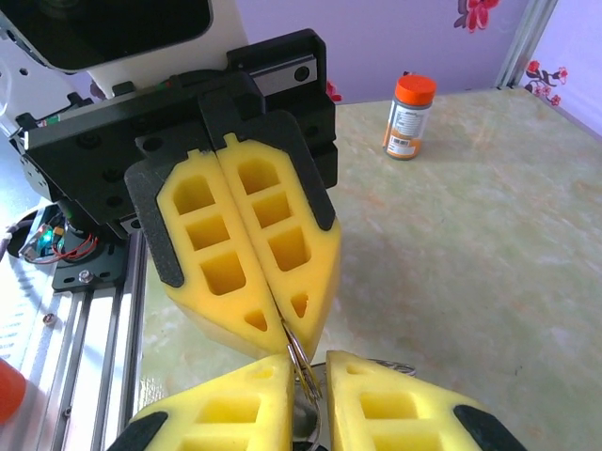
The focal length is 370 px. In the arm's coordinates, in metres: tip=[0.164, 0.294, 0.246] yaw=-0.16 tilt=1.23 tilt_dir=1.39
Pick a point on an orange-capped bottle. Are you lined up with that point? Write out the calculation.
Orange-capped bottle: pixel (15, 389)
Where the gripper would land, going straight down: (310, 369)
Gap right in the image ≈ -0.226 m
Gap up in the image ≈ 0.079 m, ignoring height (the point only appears below the landing spot because of the viewpoint)
Image right, in the arm's axes = (cos(yaw), sin(yaw)) = (cos(-0.16), sin(-0.16)) = (0.987, -0.159)
Image up, in the arm's axes = (-sin(yaw), cos(yaw)) = (0.159, 0.987)
Move = gap right · image right + gap up · image up = -0.226 · (0.987, -0.159) + 0.079 · (0.159, 0.987) = (-0.211, 0.114) m
New position = tip + move = (0.164, 0.294) + (-0.211, 0.114) = (-0.047, 0.408) m
Distance to move = √((-0.211)² + 0.114²) = 0.240 m
Lined up (within 0.02 m)? 0.240 ≥ 0.02, so no
